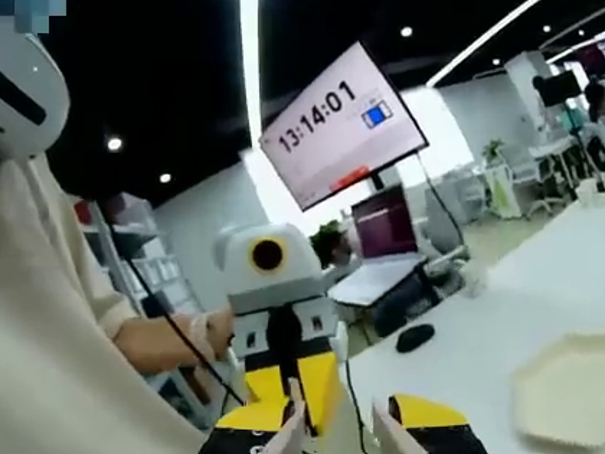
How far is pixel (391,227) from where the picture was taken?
0.97 m
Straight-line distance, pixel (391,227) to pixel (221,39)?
2.45 m
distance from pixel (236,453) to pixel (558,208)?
4.12 m
